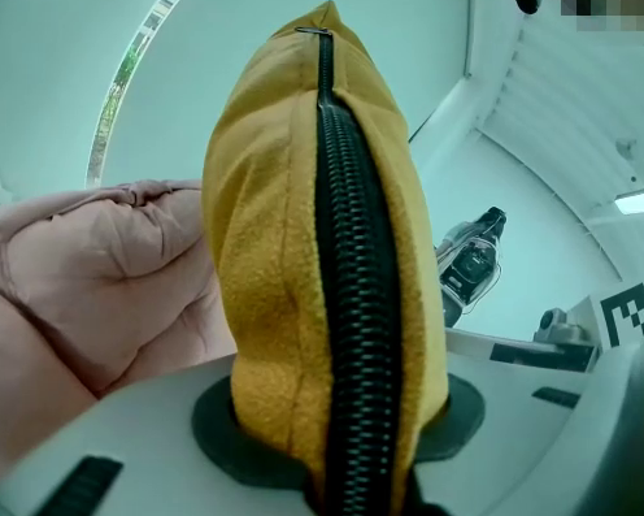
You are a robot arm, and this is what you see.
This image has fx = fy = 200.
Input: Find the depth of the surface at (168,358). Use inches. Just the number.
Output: 11.2
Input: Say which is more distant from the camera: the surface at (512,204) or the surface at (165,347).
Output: surface at (512,204)
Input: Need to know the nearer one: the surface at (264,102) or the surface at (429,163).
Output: surface at (264,102)
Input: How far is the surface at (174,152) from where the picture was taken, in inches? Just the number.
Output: 17.0
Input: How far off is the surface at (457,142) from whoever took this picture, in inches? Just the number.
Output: 70.7
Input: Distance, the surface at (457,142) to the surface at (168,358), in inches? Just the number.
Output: 112.6
